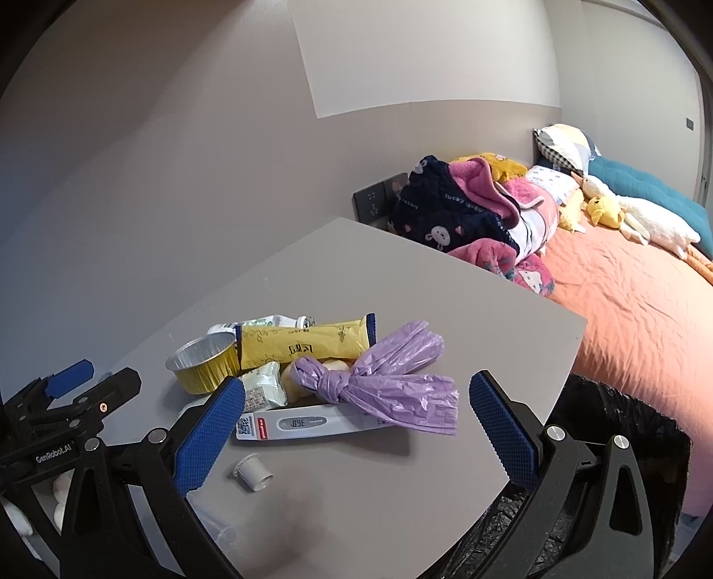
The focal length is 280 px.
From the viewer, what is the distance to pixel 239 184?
396mm

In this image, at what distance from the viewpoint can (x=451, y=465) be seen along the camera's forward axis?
185 mm

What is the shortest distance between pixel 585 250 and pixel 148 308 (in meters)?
1.29

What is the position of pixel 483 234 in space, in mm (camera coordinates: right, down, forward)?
(238, -123, 467)

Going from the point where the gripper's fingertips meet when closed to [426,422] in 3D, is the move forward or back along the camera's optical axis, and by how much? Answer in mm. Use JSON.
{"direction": "forward", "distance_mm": 56}

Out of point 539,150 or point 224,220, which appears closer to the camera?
point 224,220

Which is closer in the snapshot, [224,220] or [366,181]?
[224,220]

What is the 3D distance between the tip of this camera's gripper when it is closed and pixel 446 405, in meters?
0.10

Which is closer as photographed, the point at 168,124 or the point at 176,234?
the point at 168,124

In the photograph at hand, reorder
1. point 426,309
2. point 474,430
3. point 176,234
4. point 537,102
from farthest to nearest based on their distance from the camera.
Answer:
1. point 537,102
2. point 176,234
3. point 426,309
4. point 474,430

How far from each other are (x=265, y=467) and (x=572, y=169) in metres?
1.81

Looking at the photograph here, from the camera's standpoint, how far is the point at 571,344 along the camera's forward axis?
23.6cm

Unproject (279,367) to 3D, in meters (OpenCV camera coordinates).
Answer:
(-0.075, 0.065, 0.252)

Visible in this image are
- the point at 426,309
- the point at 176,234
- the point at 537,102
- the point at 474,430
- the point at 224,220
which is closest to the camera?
the point at 474,430

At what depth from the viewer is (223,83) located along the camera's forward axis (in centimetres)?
28.8

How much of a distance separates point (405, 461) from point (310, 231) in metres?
0.45

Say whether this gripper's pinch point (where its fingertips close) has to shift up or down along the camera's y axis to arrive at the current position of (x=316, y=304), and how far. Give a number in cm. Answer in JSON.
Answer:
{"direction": "up", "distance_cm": 2.9}

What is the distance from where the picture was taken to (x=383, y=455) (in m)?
0.20

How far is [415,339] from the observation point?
0.25 m

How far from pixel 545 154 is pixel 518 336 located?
5.248 ft

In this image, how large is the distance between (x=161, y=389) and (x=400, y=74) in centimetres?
78.2

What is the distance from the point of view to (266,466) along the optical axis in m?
0.21

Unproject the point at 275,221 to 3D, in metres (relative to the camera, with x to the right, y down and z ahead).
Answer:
(-0.151, -0.144, 0.474)

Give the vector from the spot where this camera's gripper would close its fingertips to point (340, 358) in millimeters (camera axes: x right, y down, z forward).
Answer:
(-18, 21, 131)

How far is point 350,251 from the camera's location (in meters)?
0.45

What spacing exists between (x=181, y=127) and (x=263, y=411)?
40.6cm

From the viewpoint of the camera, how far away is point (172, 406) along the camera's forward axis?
0.27 metres
